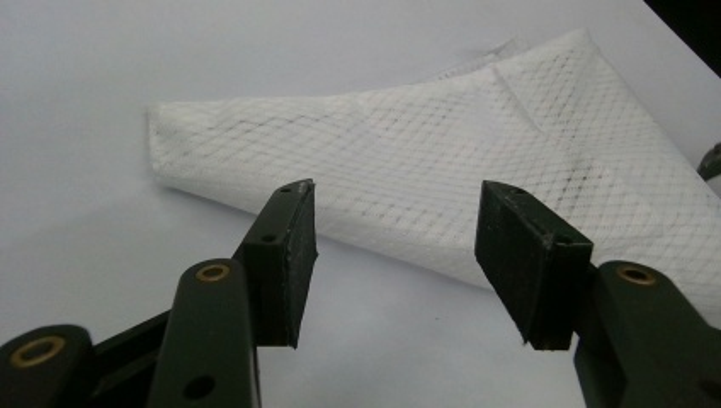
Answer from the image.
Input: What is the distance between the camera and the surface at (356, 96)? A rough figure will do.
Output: I'd say 21 cm.
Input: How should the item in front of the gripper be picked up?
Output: Pinch a raised fold gently
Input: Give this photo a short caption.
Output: Gripper reaching toward a folded white cloth
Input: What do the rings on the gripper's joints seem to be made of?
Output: They seem to be made of a brass-coloured metal.
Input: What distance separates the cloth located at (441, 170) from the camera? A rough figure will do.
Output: Approximately 21 cm.
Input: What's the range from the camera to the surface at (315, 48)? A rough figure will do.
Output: Approximately 21 cm.
